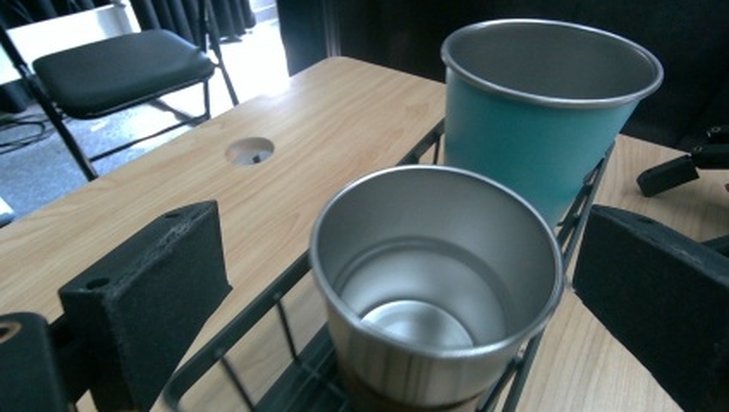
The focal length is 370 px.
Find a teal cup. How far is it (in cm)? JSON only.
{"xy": [551, 81], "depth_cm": 18.8}
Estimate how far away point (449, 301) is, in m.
0.178
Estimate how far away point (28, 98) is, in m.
1.632
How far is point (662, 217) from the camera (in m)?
0.308
